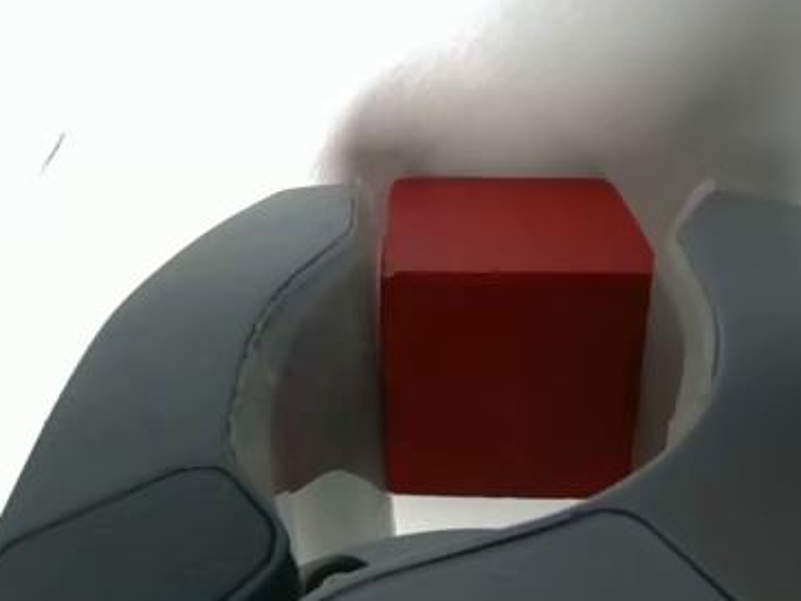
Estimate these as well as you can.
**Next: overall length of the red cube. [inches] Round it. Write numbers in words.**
two inches

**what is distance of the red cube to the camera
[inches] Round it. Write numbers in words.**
five inches

